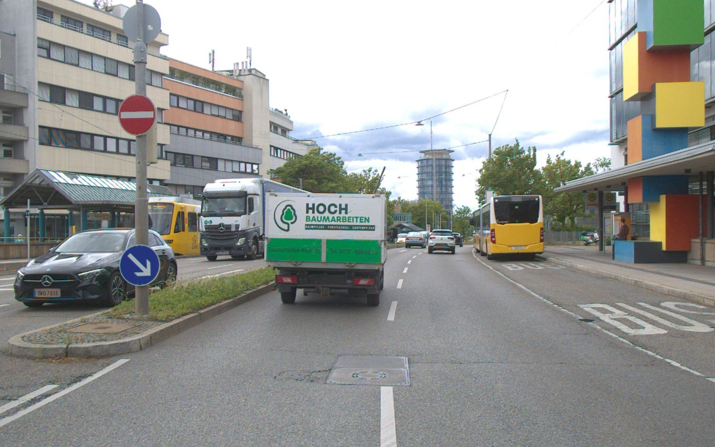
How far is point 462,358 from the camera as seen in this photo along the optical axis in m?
7.95

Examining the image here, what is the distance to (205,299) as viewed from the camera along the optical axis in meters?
11.5

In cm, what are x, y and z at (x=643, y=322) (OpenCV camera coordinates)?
(482, 159, 1094)

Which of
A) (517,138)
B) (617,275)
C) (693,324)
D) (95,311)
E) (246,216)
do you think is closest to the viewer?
(693,324)

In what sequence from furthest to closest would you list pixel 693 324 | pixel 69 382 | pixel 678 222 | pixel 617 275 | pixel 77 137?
pixel 77 137 → pixel 678 222 → pixel 617 275 → pixel 693 324 → pixel 69 382

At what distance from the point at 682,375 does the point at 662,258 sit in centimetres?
1949

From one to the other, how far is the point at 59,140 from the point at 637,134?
176 feet

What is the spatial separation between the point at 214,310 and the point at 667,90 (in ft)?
67.2

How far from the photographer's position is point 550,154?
2605 inches

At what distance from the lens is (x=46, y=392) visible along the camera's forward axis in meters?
6.08

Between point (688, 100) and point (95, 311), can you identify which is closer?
point (95, 311)

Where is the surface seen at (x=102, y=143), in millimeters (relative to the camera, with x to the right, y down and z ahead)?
(-27026, -8053, 68925)

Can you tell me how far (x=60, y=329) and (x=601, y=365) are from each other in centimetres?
676

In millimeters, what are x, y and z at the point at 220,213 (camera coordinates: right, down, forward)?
(-6763, -458, 32040)

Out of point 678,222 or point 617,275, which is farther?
point 678,222

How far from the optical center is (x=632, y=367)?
750 centimetres

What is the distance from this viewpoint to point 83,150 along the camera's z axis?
6353 cm

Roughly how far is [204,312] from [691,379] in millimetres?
7007

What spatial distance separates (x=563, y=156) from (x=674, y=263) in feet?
139

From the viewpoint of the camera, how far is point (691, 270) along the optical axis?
19805mm

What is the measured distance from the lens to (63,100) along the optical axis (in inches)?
2445

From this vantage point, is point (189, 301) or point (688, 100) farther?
point (688, 100)

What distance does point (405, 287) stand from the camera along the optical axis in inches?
673
